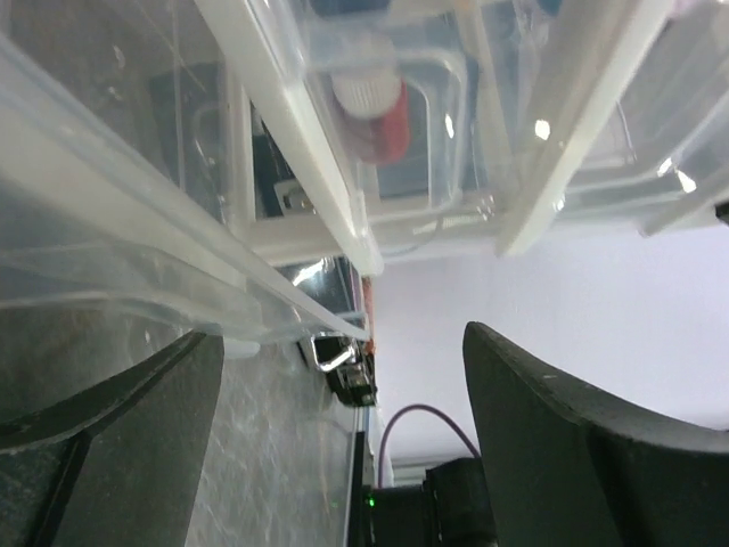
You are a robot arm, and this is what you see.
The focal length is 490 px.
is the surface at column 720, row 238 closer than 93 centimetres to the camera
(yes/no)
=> yes
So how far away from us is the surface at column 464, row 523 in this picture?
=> Somewhere near 44 centimetres.
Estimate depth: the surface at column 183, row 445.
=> It's 11 centimetres away.
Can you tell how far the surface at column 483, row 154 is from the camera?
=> Depth: 15 centimetres.
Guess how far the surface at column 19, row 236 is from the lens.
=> The surface at column 19, row 236 sits about 11 centimetres away.
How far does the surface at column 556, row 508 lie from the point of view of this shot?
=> Maybe 9 centimetres.
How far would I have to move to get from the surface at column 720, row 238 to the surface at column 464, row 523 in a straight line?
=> About 56 centimetres, straight-line.
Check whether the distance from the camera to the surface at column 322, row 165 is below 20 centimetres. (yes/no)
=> yes
